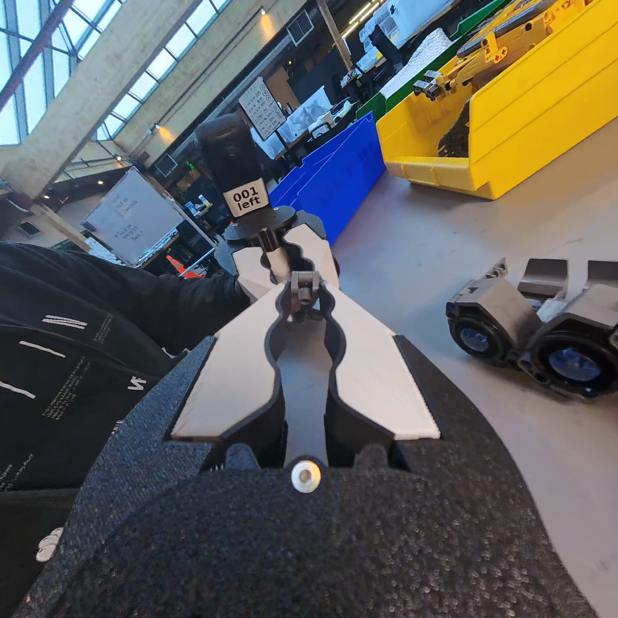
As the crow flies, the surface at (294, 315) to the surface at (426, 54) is sixty-eight centimetres.
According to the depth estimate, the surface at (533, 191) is twenty-four centimetres from the camera.
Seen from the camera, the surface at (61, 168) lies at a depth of four hundred twenty centimetres.
